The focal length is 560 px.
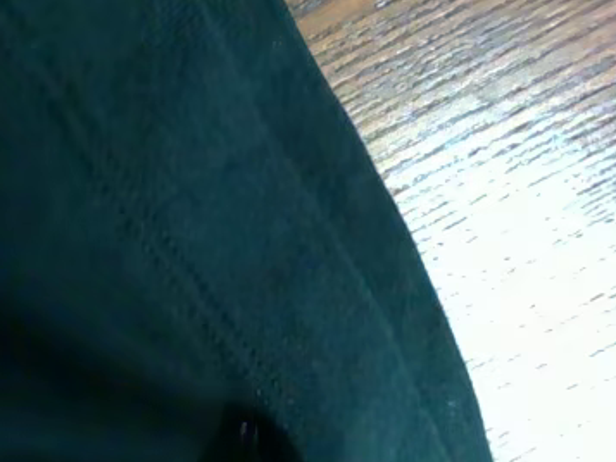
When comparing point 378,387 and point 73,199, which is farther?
point 378,387

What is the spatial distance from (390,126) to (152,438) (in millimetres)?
65

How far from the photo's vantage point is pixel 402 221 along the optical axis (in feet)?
0.305

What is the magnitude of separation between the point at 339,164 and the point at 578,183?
0.141 feet

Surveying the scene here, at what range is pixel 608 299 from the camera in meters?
0.109

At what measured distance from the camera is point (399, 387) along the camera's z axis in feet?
0.334

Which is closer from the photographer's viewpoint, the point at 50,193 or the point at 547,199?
the point at 50,193

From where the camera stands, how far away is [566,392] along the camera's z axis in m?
0.113

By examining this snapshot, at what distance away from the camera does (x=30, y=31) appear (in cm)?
7.1

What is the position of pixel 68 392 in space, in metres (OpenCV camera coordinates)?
(-0.039, 0.026, 0.086)

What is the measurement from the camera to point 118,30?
7.4 cm

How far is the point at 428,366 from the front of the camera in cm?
10.2

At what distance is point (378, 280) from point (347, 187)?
0.056 feet

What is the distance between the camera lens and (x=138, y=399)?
0.090 metres

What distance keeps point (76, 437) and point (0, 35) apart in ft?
0.207

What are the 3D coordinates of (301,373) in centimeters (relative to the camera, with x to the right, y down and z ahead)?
(-0.1, 2.4, 9.5)

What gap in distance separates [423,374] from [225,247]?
0.044 m

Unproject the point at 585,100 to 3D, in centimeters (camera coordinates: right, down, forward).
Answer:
(4.5, -2.1, 9.6)

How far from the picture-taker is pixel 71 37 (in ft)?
0.239

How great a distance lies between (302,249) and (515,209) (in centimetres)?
3.7
